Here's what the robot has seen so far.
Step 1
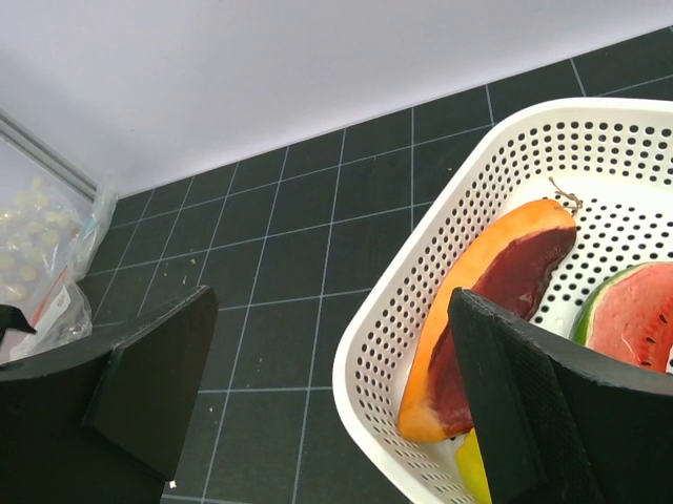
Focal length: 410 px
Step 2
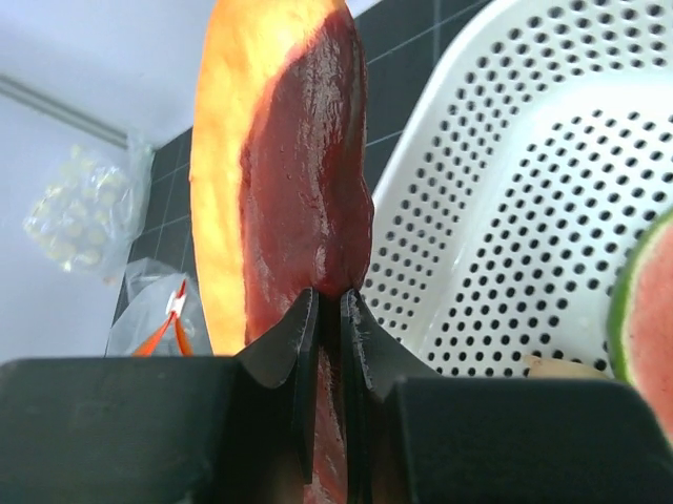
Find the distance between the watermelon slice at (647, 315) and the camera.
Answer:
Relative to the camera, the watermelon slice at (647, 315) sits at a depth of 184 millimeters.
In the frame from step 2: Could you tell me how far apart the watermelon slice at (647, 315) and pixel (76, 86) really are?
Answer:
The estimated distance from pixel (76, 86) to the watermelon slice at (647, 315) is 858 millimeters.
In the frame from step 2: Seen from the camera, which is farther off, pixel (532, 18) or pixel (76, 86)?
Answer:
Depth comparison of pixel (532, 18) and pixel (76, 86): the farther is pixel (76, 86).
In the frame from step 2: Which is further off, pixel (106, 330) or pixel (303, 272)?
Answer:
Between pixel (106, 330) and pixel (303, 272), the greater distance from the camera belongs to pixel (106, 330).
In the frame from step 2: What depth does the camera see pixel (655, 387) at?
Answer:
The photo places pixel (655, 387) at a depth of 179 millimeters.
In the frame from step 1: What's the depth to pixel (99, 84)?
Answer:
The z-distance from the camera to pixel (99, 84) is 658 millimeters.
